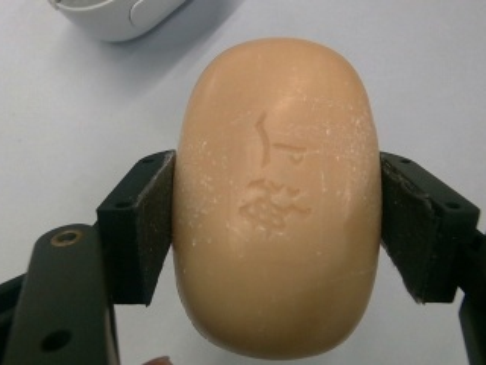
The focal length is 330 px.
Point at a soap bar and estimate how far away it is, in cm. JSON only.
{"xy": [277, 213], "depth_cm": 8.1}
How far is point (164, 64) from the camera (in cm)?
23.7
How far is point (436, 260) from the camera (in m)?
0.075
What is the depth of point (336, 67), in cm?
9.8
